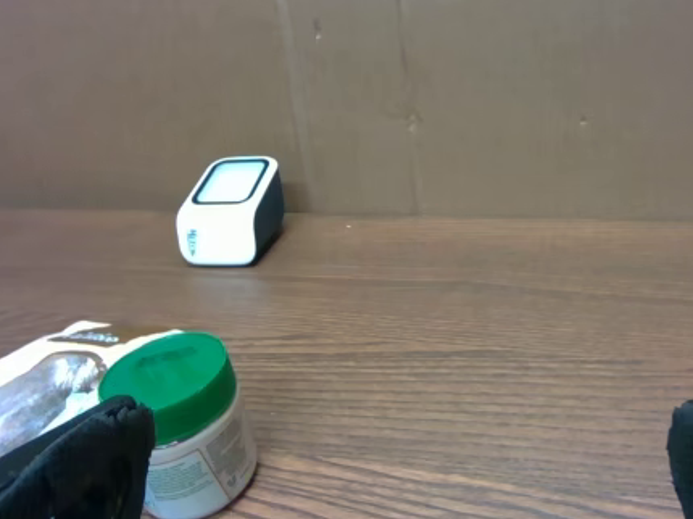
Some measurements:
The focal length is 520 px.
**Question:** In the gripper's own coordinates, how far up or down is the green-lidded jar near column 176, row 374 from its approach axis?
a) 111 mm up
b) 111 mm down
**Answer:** b) 111 mm down

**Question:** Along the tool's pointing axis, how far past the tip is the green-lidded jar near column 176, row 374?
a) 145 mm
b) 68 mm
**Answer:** a) 145 mm

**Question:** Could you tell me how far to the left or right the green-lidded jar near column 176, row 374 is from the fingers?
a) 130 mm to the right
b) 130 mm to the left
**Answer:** b) 130 mm to the left

